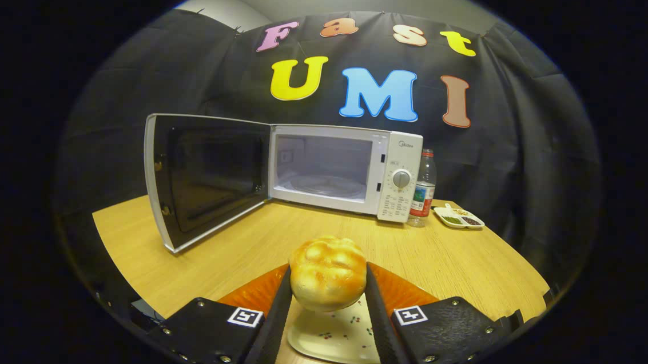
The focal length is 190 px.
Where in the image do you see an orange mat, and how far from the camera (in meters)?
[250,294], 0.085 meters

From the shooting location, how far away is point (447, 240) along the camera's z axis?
34.4cm

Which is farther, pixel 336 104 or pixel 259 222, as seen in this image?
pixel 336 104

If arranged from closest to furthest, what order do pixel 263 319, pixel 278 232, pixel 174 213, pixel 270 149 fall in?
pixel 263 319, pixel 174 213, pixel 278 232, pixel 270 149

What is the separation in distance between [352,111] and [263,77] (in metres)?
0.554

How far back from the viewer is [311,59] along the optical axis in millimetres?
767

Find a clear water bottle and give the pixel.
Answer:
[424,188]

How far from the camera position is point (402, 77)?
660mm

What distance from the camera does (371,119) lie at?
74.9cm

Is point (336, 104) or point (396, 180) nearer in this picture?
point (396, 180)

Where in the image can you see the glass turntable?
[321,185]

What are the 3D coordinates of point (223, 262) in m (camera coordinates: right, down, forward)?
(-0.160, 0.142, 0.238)

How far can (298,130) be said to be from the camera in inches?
17.61

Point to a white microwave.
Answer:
(347,171)

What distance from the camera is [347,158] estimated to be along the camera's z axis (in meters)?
0.505

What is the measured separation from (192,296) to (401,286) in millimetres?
244

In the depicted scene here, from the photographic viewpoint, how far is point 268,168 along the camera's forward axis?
1.653 ft

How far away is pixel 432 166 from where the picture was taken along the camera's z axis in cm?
40.2

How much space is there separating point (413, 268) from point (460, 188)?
0.656 meters

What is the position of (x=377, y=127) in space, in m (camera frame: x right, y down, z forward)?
(0.224, -0.269, 0.748)

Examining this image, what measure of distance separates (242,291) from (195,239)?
0.269 metres

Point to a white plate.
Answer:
(336, 336)

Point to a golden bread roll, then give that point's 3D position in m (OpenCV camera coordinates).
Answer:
(327, 272), at (0.002, 0.067, 0.108)
